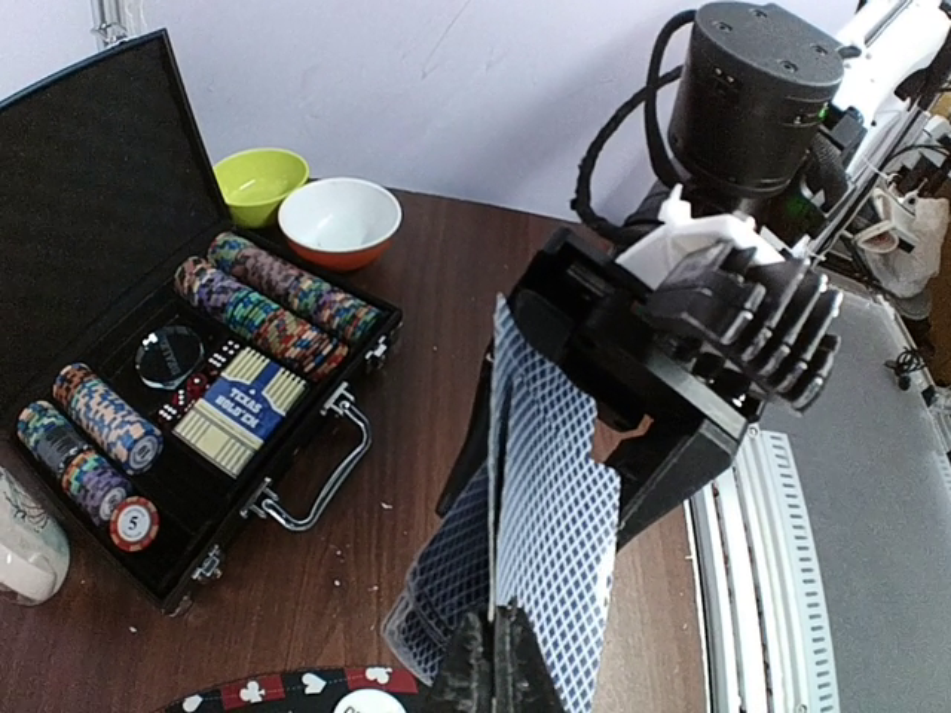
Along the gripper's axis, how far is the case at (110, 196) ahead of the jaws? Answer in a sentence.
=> For the fingertips to be even with the case at (110, 196), the arm must advance 27.9cm.
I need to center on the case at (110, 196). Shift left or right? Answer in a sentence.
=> In the photo, the case at (110, 196) is found to the left of the gripper.
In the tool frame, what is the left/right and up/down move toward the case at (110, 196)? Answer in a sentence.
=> To center the case at (110, 196) on the tool axis, the gripper moves 32.0cm to the left and 8.5cm up.
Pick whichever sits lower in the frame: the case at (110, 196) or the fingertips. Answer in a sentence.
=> The fingertips are lower in the frame.
